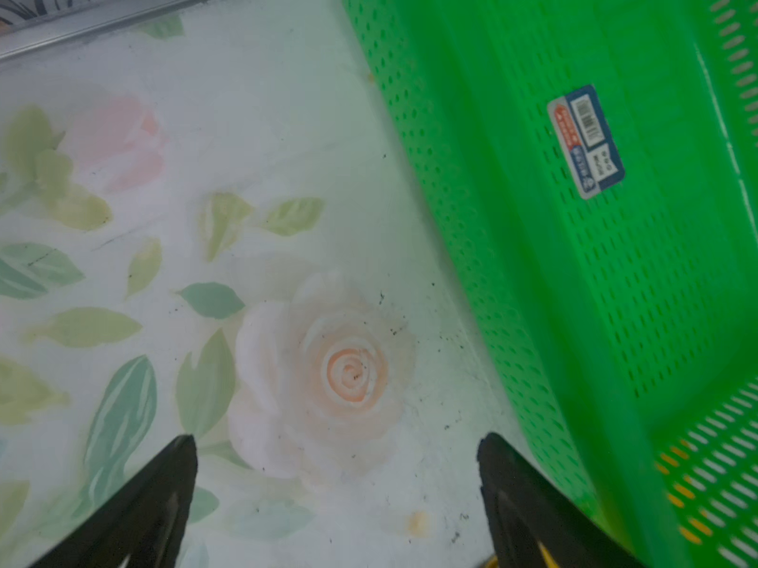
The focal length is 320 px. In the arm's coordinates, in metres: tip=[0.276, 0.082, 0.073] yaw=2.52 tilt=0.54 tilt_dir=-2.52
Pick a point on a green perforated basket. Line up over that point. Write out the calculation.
Green perforated basket: at (636, 292)
Where the gripper would land: (312, 390)
Offset right in the picture ≈ 0.196 m
Offset up in the picture ≈ 0.042 m
Picture right, in the arm's axes = (cos(yaw), sin(yaw)) = (cos(2.52), sin(2.52)) = (-0.813, 0.582)
Picture up, in the arm's axes = (-sin(yaw), cos(yaw)) = (-0.582, -0.813)
Move = offset right × picture right + offset up × picture up = 0.196 × (-0.813, 0.582) + 0.042 × (-0.582, -0.813) = (-0.184, 0.080) m
New position = tip + move = (0.276, 0.082) + (-0.184, 0.080) = (0.092, 0.162) m
Length of the move = √((-0.184)² + 0.080²) = 0.201 m
Already lined up (within 0.02 m)? 0.201 ≥ 0.02, so no
